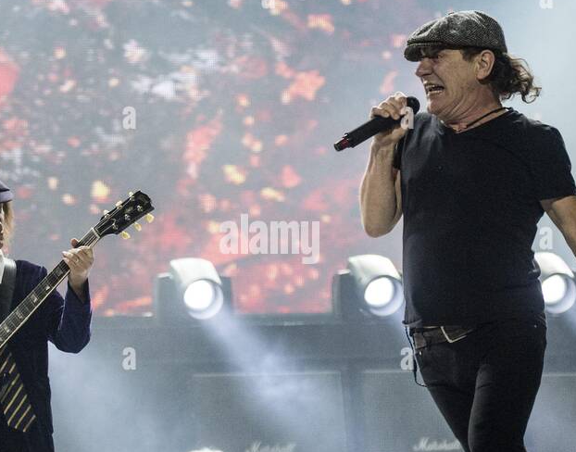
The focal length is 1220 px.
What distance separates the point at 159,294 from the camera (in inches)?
227

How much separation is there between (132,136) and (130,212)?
246 inches

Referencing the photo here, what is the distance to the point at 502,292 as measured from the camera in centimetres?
261

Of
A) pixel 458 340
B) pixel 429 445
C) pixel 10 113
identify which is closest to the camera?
pixel 458 340

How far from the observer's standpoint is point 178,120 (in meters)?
9.25

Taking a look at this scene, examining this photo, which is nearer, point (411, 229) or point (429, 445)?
point (411, 229)

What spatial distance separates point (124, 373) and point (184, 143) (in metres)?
3.76

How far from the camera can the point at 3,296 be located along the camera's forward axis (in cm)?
300

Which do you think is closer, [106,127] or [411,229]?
[411,229]

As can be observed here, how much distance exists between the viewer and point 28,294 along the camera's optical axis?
9.82ft

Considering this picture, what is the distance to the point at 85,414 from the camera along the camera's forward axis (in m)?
5.76

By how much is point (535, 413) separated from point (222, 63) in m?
4.42

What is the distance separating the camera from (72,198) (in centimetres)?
910

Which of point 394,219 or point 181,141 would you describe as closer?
point 394,219

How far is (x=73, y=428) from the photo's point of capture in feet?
18.9

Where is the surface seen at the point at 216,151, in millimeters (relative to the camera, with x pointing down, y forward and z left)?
(-564, 9263, 546)

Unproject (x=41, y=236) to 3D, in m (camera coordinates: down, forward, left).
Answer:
(0.08, 8.96, 1.82)

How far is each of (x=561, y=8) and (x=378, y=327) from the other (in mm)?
4396

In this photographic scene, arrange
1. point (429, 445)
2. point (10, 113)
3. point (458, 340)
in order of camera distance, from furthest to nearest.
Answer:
point (10, 113) > point (429, 445) > point (458, 340)

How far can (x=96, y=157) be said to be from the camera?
30.3 feet

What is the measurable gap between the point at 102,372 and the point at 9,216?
278 centimetres

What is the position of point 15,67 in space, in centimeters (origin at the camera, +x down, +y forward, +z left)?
(-119, 919, 205)

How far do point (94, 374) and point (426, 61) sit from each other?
3.41 metres
